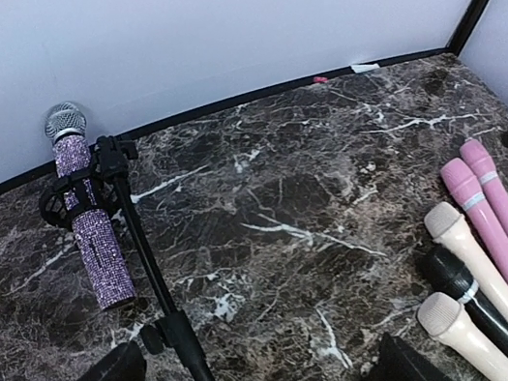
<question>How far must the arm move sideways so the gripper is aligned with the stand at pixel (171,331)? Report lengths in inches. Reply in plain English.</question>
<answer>2.3 in left, more or less.</answer>
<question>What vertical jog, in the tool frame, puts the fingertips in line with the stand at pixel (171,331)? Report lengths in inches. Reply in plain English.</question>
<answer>The TCP, moving up or down in the gripper's own frame to center on the stand at pixel (171,331), needs to go 3.6 in down.</answer>
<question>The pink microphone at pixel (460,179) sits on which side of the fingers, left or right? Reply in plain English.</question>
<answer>right</answer>
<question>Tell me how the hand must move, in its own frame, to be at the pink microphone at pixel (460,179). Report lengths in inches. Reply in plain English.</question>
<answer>Go 10.6 in right, 2.4 in down and 11.5 in forward.</answer>
